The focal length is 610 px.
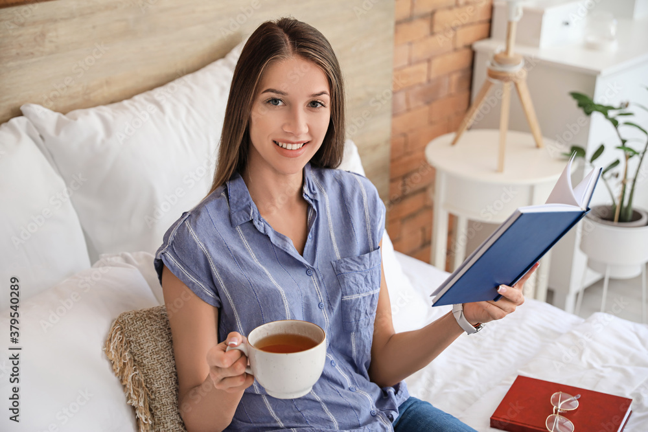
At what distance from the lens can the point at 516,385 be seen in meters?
1.20

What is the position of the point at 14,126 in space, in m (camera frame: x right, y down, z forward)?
(-0.59, -0.17, 1.18)

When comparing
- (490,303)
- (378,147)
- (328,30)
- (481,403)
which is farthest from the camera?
(378,147)

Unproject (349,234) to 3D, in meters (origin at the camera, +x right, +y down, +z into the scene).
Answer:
(0.05, 0.03, 1.11)

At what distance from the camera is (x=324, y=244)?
1.08m

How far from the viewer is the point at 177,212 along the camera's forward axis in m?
1.30

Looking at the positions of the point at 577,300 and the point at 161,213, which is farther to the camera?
the point at 577,300

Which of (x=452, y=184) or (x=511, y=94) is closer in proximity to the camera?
(x=452, y=184)

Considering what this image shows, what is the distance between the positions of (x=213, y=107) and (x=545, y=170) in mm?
1067

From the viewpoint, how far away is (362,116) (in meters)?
2.01

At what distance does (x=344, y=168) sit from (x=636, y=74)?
137 centimetres

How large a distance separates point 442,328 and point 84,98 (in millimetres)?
898

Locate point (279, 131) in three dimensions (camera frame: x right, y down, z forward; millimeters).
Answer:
(-71, -135, 979)

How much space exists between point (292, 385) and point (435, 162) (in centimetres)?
140

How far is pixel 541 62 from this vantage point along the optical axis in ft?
7.28

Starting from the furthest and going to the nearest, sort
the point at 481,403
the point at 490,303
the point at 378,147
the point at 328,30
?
the point at 378,147, the point at 328,30, the point at 481,403, the point at 490,303

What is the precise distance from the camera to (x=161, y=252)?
37.7 inches

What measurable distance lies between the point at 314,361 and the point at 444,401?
65 centimetres

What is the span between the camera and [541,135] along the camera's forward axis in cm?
218

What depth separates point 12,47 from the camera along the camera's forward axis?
1190mm

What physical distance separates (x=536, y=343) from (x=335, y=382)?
61 cm

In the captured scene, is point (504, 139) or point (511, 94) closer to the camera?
point (504, 139)

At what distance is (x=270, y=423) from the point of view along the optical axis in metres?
1.01
